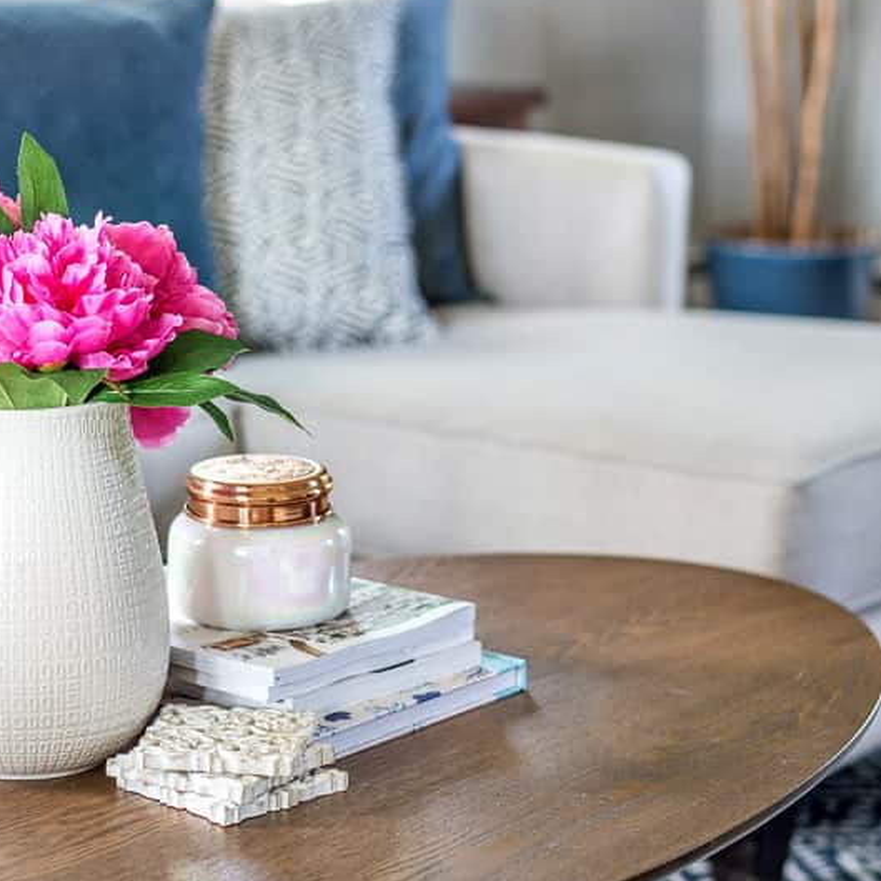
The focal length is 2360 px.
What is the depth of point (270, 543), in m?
1.551
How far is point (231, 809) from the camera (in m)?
1.376
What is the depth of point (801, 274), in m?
4.660
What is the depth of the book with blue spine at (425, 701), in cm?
152.5
